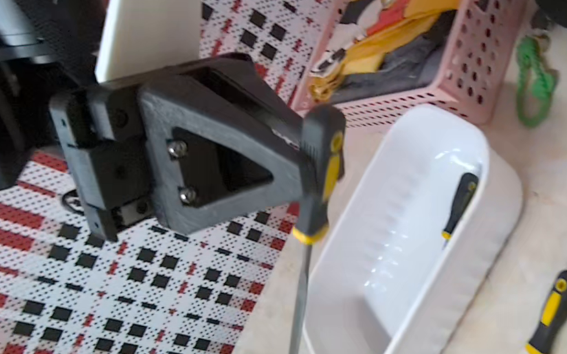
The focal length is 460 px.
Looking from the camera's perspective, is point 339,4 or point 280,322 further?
point 339,4

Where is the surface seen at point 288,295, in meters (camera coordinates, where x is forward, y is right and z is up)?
(0.672, 0.013, -0.157)

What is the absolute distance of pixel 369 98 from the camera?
1.782 ft

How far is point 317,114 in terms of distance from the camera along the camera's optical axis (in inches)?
7.19

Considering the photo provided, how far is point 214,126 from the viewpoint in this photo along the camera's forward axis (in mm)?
200

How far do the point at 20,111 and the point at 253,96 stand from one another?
0.484 ft

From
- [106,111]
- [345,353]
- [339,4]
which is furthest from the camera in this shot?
[339,4]

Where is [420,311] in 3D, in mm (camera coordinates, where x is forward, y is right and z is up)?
(335, 105, -95)

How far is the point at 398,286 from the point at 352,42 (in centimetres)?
26.8

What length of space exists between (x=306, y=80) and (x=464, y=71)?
32.4cm

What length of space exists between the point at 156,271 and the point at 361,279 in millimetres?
386

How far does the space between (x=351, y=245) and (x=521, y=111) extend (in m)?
0.212

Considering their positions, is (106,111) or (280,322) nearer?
(106,111)

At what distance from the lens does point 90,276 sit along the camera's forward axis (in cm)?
73.8

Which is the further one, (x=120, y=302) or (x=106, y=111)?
(x=120, y=302)

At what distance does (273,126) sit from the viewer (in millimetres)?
213

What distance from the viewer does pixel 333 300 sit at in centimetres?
48.1

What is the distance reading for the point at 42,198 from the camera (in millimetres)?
693

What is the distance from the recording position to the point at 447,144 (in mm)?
447

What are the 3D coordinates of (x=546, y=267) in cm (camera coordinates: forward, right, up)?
(31.4, 19.9, -6.4)

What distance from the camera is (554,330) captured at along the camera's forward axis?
28.4 centimetres

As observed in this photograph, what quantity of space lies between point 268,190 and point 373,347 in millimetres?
301

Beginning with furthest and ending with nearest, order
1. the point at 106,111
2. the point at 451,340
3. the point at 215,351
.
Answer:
the point at 215,351 → the point at 451,340 → the point at 106,111
